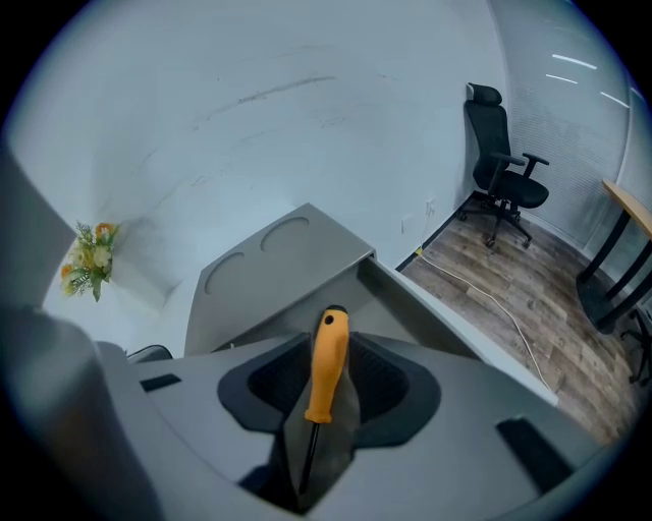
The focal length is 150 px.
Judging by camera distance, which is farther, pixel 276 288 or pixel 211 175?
pixel 211 175

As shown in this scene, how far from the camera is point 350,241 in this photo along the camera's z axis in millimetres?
151

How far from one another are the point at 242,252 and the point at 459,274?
1.19m

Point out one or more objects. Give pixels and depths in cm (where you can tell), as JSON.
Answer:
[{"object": "container", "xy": [285, 254], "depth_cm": 17.4}, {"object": "orange-handled screwdriver", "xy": [326, 366]}, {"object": "black office chair", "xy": [504, 152]}]

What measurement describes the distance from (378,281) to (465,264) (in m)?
1.16

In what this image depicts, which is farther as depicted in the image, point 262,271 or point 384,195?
point 384,195

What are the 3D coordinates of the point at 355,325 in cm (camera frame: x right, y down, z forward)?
(2.4, 6.2, 13.7)

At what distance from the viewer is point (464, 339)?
0.234 ft

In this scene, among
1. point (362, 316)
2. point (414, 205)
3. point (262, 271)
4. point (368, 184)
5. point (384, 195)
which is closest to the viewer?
point (362, 316)

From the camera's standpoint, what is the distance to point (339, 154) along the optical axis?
16.42 inches

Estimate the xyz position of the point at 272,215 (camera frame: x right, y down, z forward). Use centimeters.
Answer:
(-16.0, -12.4, 41.2)

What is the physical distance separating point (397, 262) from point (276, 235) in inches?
33.89

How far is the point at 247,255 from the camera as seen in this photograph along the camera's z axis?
20.2cm

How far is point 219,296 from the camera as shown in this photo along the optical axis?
0.16 meters

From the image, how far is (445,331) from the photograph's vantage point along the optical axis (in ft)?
0.28

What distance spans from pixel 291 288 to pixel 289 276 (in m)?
0.02

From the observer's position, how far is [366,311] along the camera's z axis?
14.3 cm

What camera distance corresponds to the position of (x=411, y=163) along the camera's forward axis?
57.7cm
